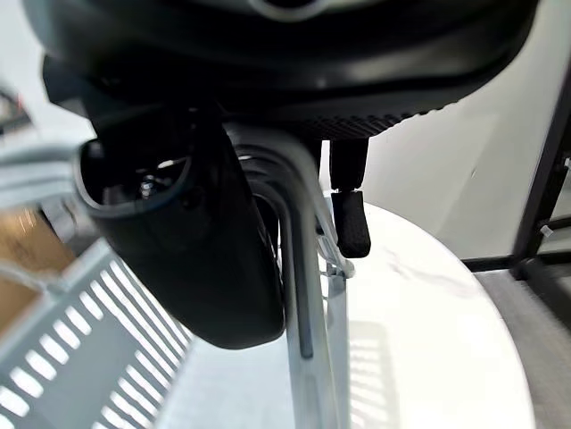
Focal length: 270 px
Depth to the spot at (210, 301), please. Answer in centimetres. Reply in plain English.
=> The range from the camera to the spot at (210, 301) is 7.1 centimetres.
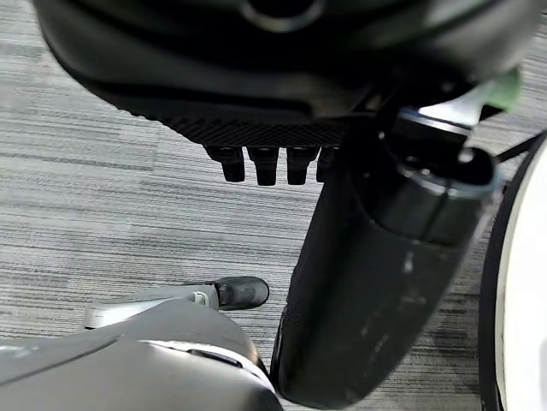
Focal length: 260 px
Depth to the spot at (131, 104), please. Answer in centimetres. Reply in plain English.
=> The range from the camera to the spot at (131, 104) is 5.7 centimetres.
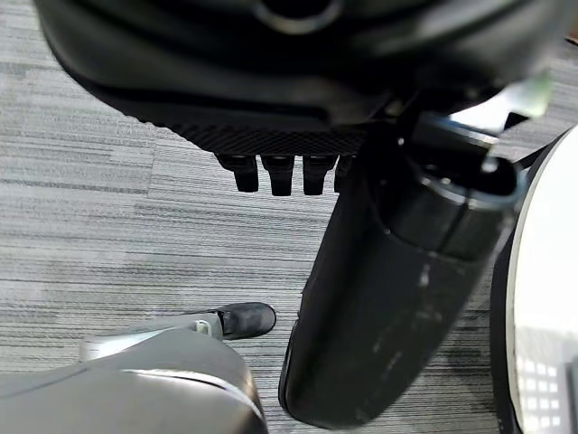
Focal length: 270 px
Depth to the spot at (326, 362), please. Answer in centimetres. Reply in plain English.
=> The range from the camera to the spot at (326, 362) is 6.5 centimetres.
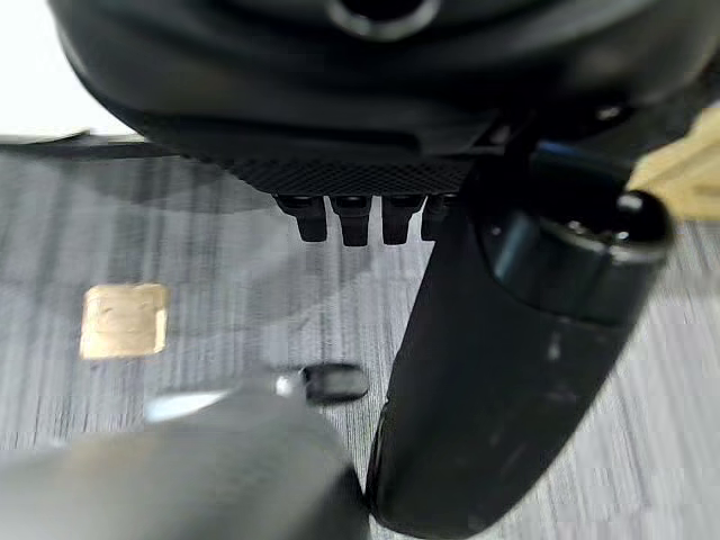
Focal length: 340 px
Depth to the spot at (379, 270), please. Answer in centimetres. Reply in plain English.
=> The range from the camera to the spot at (379, 270) is 66.7 centimetres.
